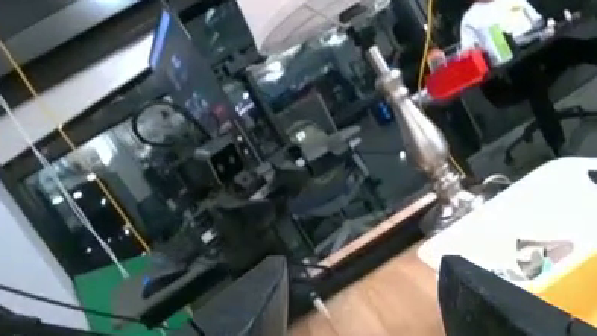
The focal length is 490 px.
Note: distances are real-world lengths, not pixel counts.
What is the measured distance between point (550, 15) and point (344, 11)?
2.63 m

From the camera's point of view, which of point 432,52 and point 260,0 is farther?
point 432,52

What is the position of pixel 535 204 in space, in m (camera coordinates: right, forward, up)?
(0.261, 0.525, -0.040)

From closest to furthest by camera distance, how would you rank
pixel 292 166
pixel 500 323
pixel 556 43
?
pixel 500 323, pixel 292 166, pixel 556 43

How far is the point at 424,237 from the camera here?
75.6 cm

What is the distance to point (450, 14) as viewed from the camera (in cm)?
339.2

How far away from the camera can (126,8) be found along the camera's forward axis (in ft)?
12.06

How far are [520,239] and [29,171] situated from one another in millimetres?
3882

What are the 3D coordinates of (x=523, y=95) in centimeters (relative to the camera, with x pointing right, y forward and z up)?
(135.9, 291.3, 44.0)

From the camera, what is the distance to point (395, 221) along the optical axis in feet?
2.88

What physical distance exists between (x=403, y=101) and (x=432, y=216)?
0.17m

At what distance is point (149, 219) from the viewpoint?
3.84 metres

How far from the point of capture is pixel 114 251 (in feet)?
12.46

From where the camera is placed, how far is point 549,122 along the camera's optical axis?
295.0 cm

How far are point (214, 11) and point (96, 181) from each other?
1554mm

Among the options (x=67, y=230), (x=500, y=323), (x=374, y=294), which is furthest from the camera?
(x=67, y=230)

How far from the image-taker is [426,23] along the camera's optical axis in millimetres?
3443

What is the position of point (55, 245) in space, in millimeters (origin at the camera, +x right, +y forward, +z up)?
(-1815, 3736, -583)

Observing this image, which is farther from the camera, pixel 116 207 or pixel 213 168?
pixel 116 207

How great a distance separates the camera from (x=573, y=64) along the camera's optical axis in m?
2.83

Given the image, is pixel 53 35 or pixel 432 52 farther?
pixel 53 35

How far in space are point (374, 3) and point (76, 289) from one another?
3.67 meters

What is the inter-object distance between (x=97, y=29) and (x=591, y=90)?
3.69 meters
